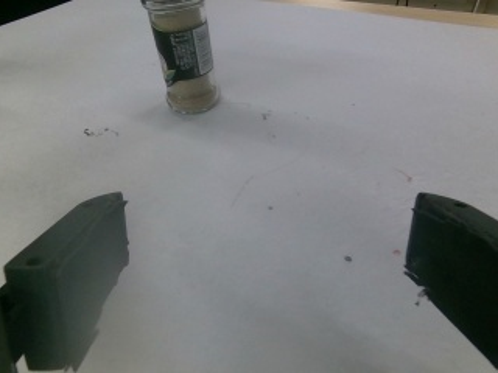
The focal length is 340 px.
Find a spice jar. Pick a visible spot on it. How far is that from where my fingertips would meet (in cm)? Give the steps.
Where the fingertips would meet: pixel (262, 206), depth ≈ 11.2 cm
Spice jar: pixel (178, 17), depth ≈ 20.5 cm
Ahead = object depth - fingertip depth = 20.5 - 11.2 = 9.3 cm
Right of the fingertips ≈ -4.4 cm
Down from the fingertips ≈ -10.9 cm
Distance = √(ahead² + right² + down²) = √(9.3² + (-4.4)² + (-10.9)²) = 15.0 cm
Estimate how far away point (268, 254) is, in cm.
15.7
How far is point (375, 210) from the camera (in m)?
0.17
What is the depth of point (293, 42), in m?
0.33
